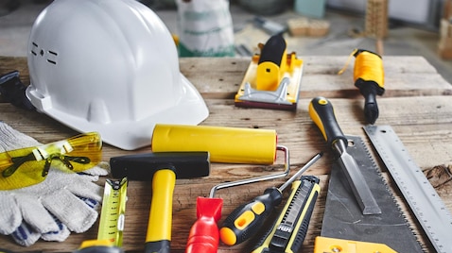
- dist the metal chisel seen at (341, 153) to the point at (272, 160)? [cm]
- The distance is about 9.3 cm.
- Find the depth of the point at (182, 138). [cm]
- Its depth is about 94.5 cm.
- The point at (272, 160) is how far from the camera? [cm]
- The camera is 95.6 cm from the point at (272, 160).
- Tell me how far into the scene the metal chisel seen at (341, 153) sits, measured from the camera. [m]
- Its depth is about 0.957 m.
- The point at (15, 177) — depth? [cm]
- That's 86.5 cm.
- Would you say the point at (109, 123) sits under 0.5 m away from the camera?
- no
